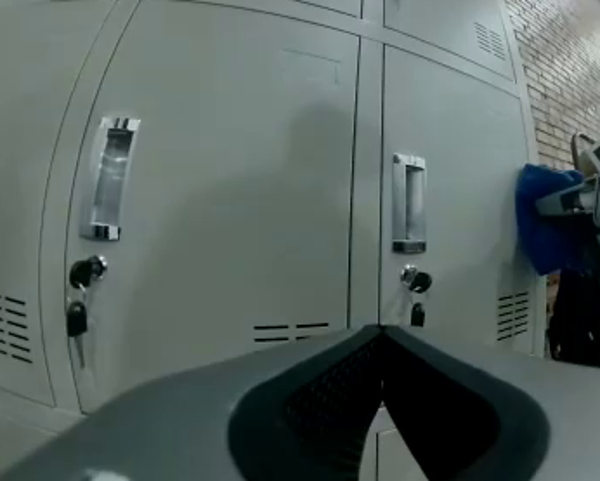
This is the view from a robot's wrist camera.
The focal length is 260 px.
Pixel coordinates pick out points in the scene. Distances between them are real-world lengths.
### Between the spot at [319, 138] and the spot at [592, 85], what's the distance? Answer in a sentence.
Going straight from the spot at [319, 138] to the spot at [592, 85] covers 276.1 centimetres.

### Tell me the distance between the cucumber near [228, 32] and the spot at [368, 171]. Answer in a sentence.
No cucumber in view, so I can't say.

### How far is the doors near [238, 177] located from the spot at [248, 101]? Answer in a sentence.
distance from the doors near [238, 177] to the spot at [248, 101] is roughly 7.5 centimetres

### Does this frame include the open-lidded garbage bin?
No

